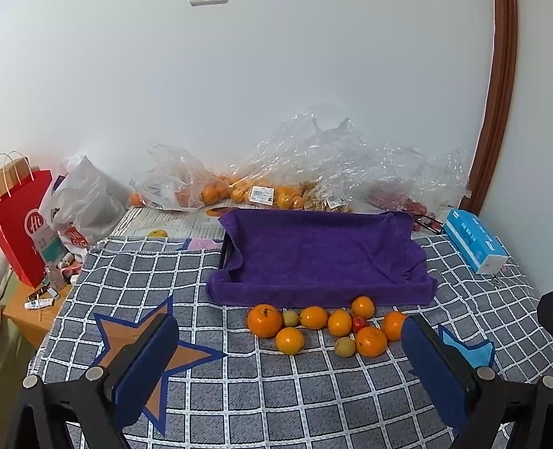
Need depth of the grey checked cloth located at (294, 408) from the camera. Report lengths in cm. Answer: Roughly 23.6 cm from the viewpoint.
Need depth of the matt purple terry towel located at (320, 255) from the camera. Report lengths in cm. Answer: Roughly 46.1 cm from the viewpoint.
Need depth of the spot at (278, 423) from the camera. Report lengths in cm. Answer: Roughly 22.0 cm from the viewpoint.
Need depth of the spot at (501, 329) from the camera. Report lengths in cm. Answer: Roughly 30.2 cm from the viewpoint.
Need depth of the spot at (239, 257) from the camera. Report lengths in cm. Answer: Roughly 42.8 cm from the viewpoint.
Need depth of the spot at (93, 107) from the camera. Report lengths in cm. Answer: Roughly 54.5 cm from the viewpoint.
